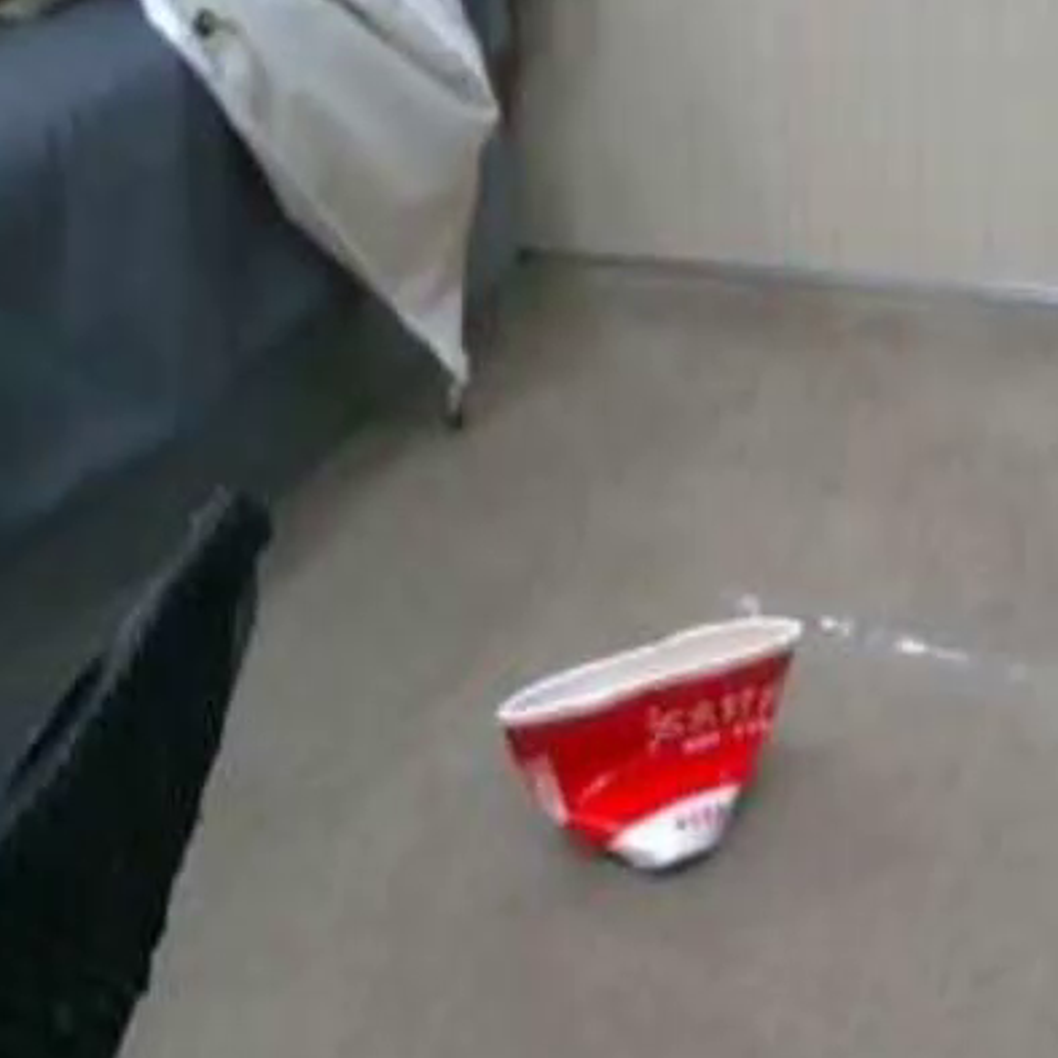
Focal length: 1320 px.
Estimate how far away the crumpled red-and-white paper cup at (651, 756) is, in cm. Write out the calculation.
True size ≈ 13.3 cm
Opposite edges: (533, 796), (775, 716)
Size in the image = √((775 − 533)² + (796 − 716)²) = 255 px
Distance = focal length × true size ÷ size in the image = 1320 × 13.3 ÷ 255 = 68.8 cm
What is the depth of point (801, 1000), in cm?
61.4
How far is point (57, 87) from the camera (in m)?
0.785
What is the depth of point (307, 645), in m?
0.869
